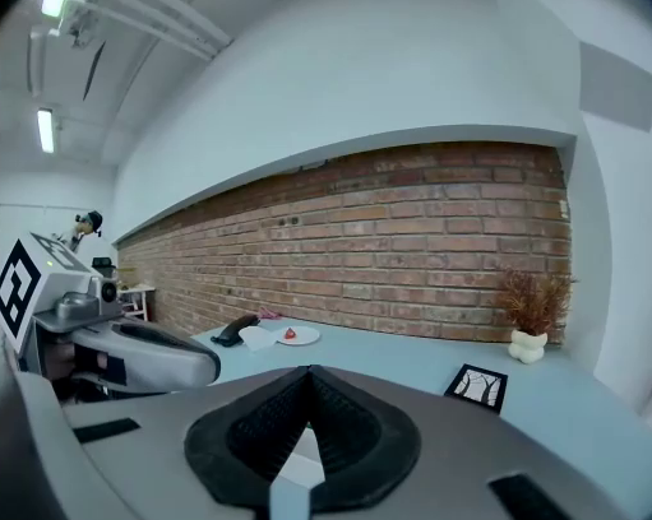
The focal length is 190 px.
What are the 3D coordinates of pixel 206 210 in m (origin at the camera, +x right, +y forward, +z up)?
(-0.791, 1.131, 0.338)

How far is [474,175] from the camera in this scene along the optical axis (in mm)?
545

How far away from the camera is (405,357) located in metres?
0.479

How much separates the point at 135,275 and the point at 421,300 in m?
2.672

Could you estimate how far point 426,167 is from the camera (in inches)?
24.07

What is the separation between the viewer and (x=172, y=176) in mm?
1136

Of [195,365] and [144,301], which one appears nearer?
[195,365]

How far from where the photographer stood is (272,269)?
2.902 feet

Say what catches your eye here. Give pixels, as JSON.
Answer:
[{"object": "box", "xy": [297, 459]}]

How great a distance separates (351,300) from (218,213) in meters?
0.939

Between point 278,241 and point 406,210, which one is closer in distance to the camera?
point 406,210

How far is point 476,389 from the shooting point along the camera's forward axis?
29.1 cm

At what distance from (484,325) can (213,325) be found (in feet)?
4.623

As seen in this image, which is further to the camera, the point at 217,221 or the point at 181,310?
the point at 181,310

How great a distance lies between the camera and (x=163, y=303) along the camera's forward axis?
4.897ft

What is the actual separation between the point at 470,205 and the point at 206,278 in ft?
4.668

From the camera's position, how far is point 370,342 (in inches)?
23.14

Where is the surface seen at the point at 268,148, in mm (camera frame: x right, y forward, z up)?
(-234, 734, 474)
